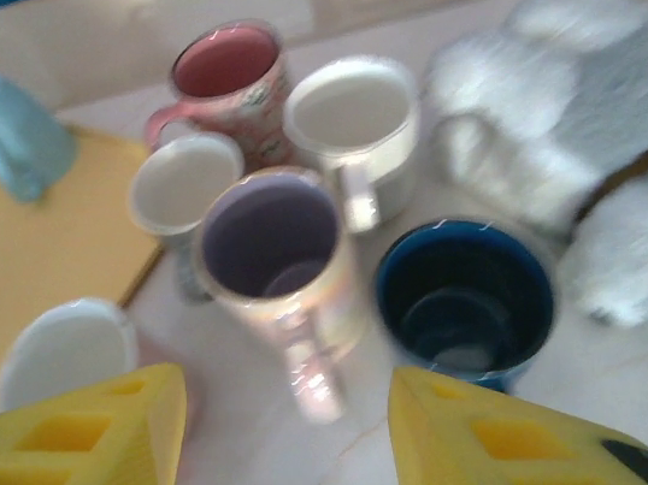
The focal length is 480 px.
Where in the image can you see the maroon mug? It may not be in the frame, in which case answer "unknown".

(225, 76)

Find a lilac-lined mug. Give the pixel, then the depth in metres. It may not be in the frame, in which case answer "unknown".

(272, 242), 0.329 m

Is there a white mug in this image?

yes

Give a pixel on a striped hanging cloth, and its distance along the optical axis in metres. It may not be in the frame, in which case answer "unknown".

unknown

